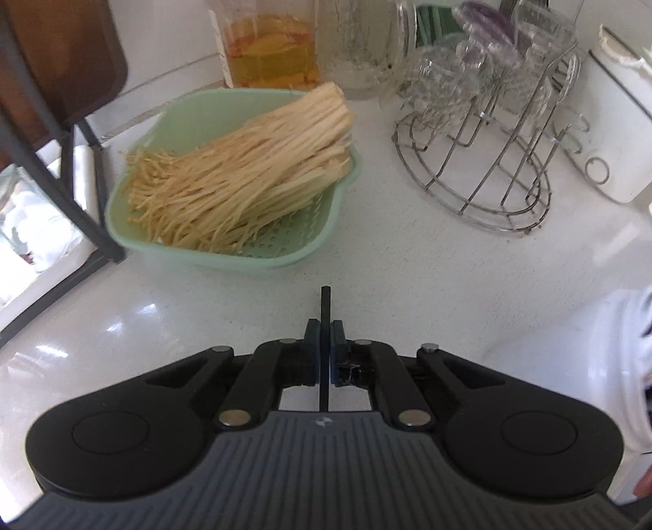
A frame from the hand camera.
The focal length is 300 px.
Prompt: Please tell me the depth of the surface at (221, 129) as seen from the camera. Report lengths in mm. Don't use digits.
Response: two hundred seven millimetres

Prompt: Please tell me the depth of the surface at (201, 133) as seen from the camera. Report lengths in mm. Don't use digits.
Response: two hundred four millimetres

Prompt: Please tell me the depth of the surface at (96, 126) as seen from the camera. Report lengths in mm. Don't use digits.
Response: two hundred forty-six millimetres

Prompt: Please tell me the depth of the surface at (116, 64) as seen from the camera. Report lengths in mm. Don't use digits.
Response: one hundred fifty-two millimetres

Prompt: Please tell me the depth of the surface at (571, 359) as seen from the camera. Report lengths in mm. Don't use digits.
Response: one hundred seventy-seven millimetres

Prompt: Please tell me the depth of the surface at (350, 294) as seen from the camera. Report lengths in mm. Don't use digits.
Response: one hundred ninety-eight millimetres

